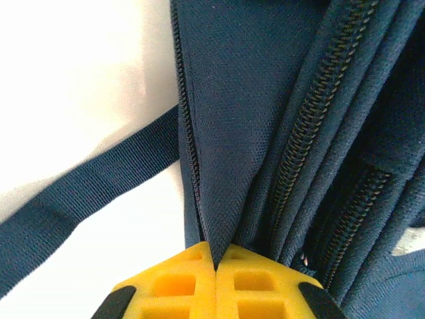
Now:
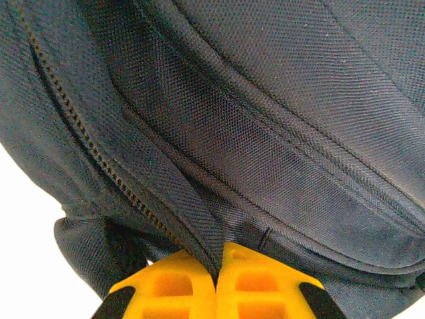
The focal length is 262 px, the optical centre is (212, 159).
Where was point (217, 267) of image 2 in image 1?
on the gripper
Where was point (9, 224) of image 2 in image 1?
[36, 273]
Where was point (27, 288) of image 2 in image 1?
out of view
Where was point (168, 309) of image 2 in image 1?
on the gripper
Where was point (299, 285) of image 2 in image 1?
on the gripper
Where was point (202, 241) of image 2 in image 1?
moved
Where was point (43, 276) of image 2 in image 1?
out of view
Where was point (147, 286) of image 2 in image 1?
on the gripper
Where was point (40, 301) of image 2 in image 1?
out of view
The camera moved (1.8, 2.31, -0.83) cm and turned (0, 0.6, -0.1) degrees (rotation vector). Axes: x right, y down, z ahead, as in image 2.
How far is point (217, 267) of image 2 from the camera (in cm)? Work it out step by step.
Same point in image 1: it moves with the camera, so can't triangulate
Depth ≈ 7.2 cm
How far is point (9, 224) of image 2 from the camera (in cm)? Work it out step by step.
Same point in image 1: (36, 273)
Lens distortion: small
Corrected for the turn = (36, 273) rotated by (0, -0.6, 0.1) degrees = (32, 274)
Parallax in y = 274 - 224 = 50 px
Pixels from centre = 274 - 159 = 115 px
Depth = (focal length · move down - pixels from centre · move ahead) / parallax = (262 · 2.31 - 115 · (-0.83)) / 50 = (605.22 - (-95.45)) / 50 = 700.67 / 50 = 14.0 cm
